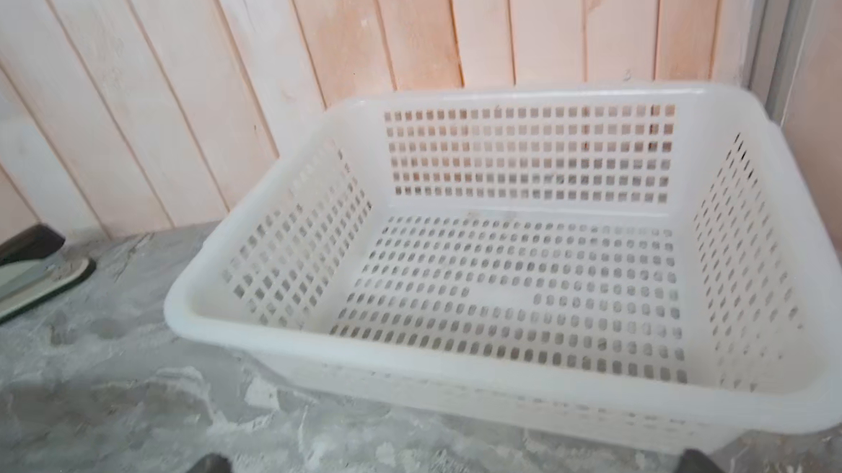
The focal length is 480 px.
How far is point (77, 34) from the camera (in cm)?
43.8
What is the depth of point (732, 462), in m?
0.265
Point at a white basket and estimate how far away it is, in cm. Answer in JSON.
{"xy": [553, 260], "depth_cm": 39.4}
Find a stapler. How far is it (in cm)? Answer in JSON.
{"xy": [24, 272], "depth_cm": 46.4}
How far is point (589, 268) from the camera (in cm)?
38.1
